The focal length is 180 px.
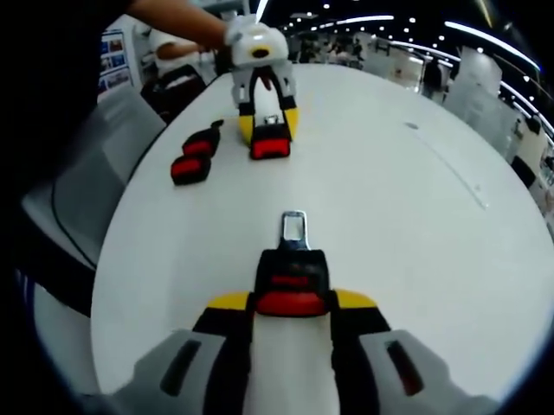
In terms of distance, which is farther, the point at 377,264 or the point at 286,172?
the point at 286,172

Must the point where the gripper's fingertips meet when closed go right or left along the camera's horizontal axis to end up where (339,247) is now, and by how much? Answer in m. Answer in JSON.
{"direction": "right", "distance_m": 0.044}

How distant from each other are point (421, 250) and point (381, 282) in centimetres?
6.0

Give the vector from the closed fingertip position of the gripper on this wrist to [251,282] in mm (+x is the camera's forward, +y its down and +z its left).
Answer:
(11, -6, 30)

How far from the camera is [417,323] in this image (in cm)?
9.8

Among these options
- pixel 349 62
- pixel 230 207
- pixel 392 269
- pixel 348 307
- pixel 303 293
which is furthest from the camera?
pixel 349 62

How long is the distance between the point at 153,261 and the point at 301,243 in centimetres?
15.1

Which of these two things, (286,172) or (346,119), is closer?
(286,172)

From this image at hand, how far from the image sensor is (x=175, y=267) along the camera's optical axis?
0.478 ft

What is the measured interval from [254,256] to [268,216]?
4.4cm

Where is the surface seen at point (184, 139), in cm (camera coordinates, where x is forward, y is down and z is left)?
(32.0, -15.1, 20.6)

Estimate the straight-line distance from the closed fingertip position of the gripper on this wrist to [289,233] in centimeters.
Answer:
5.2

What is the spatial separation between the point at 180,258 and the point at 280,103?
0.236 m

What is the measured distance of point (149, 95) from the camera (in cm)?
80.7

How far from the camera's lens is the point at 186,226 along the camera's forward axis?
17.5cm

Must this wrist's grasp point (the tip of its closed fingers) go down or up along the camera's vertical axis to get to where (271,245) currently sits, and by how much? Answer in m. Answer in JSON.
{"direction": "up", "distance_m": 0.032}

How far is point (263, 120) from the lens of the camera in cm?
32.6

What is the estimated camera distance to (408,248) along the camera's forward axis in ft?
0.469

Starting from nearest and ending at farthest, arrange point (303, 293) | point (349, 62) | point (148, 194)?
point (303, 293) < point (148, 194) < point (349, 62)

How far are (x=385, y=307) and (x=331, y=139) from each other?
246mm

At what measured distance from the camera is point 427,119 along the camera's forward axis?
37.9cm

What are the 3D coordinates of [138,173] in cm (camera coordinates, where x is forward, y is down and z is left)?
(26.2, -7.4, 27.9)

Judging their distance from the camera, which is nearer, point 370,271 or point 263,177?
point 370,271

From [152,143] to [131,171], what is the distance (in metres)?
0.113

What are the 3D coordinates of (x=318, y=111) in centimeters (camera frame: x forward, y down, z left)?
(35.6, -22.4, -7.6)

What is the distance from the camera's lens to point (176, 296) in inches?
5.00

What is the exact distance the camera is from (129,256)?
0.499 feet
